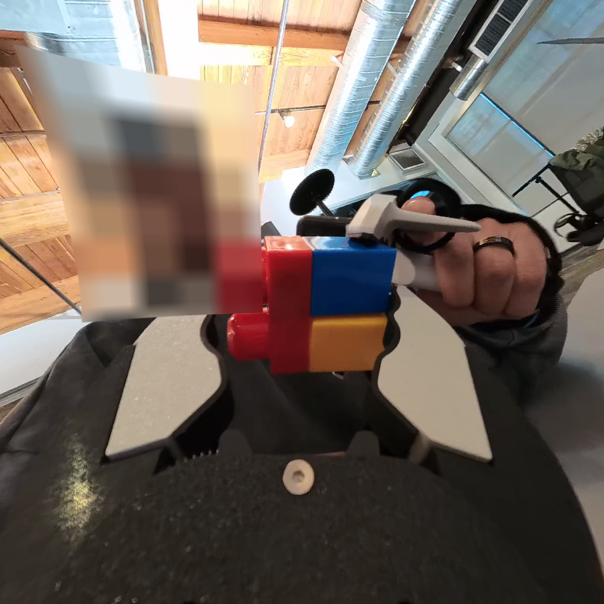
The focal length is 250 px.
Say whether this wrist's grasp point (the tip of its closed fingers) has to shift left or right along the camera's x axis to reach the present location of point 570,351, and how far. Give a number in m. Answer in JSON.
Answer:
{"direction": "right", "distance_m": 0.343}

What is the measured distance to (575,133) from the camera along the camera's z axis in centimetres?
336.5

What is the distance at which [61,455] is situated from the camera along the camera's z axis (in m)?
0.056

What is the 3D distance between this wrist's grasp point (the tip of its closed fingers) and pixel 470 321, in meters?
0.156

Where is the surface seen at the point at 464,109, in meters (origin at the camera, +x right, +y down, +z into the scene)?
(2.605, -3.096, 4.071)

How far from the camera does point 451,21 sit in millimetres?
2378

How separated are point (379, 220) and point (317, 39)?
3.305 meters

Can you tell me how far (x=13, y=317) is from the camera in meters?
2.696

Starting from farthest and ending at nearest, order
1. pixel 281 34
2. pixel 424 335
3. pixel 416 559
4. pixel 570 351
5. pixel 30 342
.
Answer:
1. pixel 30 342
2. pixel 281 34
3. pixel 570 351
4. pixel 424 335
5. pixel 416 559

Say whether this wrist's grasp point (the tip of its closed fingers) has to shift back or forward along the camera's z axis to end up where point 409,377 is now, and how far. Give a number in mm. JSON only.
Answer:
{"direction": "back", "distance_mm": 69}

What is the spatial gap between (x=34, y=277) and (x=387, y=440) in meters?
3.965

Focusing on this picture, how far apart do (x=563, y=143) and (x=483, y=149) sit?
994 mm

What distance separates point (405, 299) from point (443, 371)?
1.58 inches

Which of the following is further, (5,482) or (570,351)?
(570,351)

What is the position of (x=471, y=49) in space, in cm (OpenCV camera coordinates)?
(209.9, -312.8, 314.0)

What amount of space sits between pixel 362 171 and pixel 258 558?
13.748 ft

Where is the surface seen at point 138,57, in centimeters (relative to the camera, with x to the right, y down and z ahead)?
(-83.6, -125.2, 129.7)

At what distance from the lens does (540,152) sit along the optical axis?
3.701 m

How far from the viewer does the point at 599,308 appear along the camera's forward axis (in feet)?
1.219

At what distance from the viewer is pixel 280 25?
72.57 inches

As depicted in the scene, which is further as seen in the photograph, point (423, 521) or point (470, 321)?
point (470, 321)

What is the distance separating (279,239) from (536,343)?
282mm

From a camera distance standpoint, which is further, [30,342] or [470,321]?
[30,342]

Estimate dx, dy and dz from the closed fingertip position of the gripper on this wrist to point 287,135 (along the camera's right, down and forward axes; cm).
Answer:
(-18.7, -213.0, 310.6)

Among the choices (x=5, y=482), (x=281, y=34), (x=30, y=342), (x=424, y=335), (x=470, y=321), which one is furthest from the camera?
(x=30, y=342)

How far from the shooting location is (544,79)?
133.33 inches

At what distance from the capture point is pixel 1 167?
1956mm
